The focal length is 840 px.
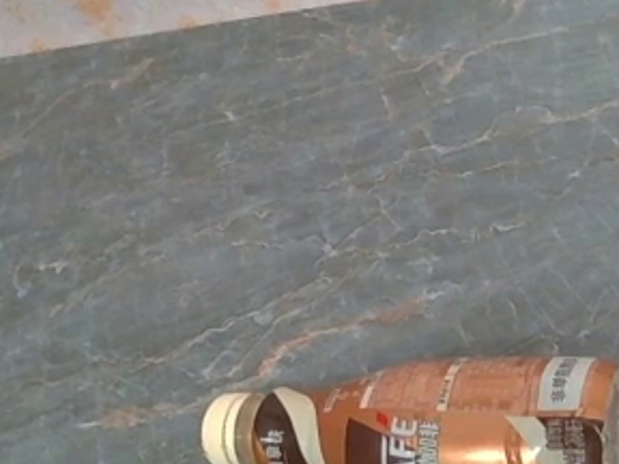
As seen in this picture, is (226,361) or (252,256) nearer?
(226,361)

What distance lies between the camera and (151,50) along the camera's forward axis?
604mm

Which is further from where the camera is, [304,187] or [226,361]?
[304,187]

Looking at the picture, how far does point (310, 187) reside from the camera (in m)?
0.45

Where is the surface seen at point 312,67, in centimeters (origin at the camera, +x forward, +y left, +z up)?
(52.5, -0.2, 10.2)

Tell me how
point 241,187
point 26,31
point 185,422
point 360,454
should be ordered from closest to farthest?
point 360,454
point 185,422
point 241,187
point 26,31

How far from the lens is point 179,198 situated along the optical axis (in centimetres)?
48.5

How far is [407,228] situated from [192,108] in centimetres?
19.4

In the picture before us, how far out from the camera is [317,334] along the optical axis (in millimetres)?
388

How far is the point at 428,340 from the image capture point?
36.5 cm

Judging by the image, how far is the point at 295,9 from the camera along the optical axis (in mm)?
575

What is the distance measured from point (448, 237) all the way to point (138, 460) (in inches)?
6.93

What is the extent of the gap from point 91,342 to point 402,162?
0.19 m

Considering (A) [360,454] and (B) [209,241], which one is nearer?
(A) [360,454]

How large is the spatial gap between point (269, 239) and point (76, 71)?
267mm

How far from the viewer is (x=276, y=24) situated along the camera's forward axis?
571 mm

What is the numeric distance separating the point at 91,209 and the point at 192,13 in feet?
0.60

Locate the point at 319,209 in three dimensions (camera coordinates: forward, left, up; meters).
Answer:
(0.442, -0.005, 0.012)

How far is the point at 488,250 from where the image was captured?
0.39 meters

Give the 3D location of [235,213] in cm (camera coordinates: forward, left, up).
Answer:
(46.1, 4.1, 1.0)

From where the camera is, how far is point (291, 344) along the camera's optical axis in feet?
1.28

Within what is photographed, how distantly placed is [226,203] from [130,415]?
0.436 ft

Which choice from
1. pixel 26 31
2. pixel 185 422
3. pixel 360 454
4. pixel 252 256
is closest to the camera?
pixel 360 454
